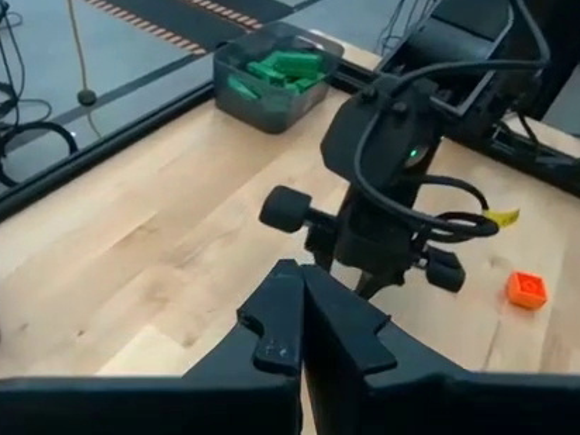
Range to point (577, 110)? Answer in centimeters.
282.1 centimeters
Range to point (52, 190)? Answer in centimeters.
51.9 centimeters
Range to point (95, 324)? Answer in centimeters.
41.6 centimeters
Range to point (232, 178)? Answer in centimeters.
59.5 centimeters
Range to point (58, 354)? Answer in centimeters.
38.9 centimeters
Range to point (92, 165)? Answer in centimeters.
55.7 centimeters
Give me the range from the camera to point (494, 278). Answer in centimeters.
55.9 centimeters
